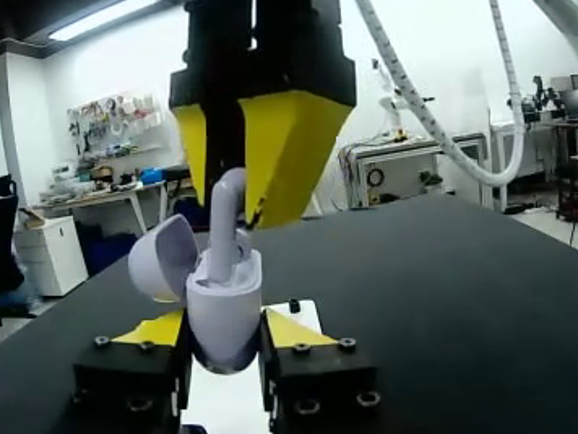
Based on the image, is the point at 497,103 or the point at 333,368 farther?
the point at 497,103

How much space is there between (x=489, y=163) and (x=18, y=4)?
16.087 ft

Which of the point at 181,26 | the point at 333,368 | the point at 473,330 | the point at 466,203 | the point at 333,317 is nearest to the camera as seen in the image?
the point at 333,368

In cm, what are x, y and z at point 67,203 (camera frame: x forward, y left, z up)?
(264.3, 199.3, 8.0)

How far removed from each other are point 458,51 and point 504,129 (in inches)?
35.01

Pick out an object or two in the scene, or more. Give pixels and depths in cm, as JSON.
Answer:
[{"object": "pale earbud", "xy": [223, 208], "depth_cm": 9.3}, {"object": "lavender earbud case", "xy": [223, 306], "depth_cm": 9.2}]

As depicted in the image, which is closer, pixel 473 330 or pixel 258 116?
pixel 258 116

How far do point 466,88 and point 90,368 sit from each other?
3411 millimetres

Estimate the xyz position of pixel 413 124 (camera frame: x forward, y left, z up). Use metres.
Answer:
(2.726, -1.083, 0.754)

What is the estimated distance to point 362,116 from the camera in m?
2.883

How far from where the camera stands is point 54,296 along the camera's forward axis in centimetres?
229.6

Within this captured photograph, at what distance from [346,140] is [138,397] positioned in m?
3.030

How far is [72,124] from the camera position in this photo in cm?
311.0

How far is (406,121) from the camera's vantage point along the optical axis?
2.723 metres

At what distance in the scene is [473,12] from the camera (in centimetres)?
259.9

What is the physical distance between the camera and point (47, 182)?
301.3 cm

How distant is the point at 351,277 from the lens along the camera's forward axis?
0.401 metres

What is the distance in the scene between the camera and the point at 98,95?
306.5 cm
